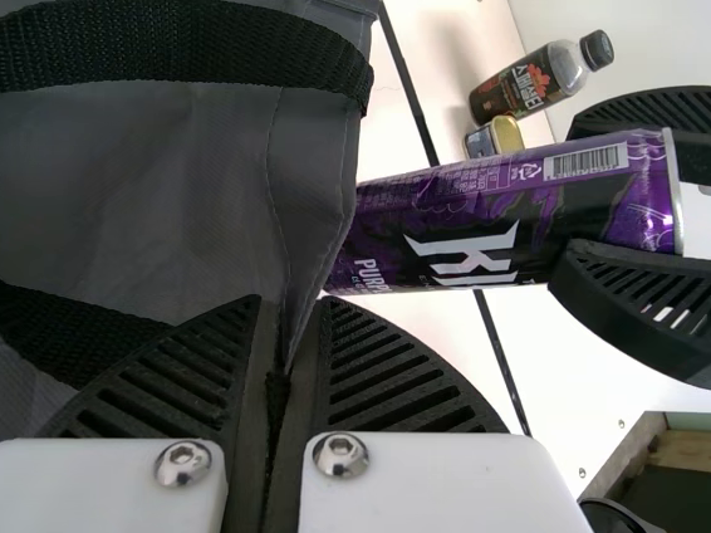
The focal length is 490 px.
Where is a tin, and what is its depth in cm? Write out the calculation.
Position in the image: (496, 137)
Endpoints: (465, 140), (520, 132)
Size in pixels = sqrt((520 - 465)**2 + (140 - 132)**2) = 56 px
True size ~ 6.4 cm
Depth = focal length * true size / size in pixels = 490 * 6.4 / 56 = 56.0 cm
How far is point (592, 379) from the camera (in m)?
0.699
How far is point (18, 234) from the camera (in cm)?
19.9
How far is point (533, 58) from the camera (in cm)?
55.5
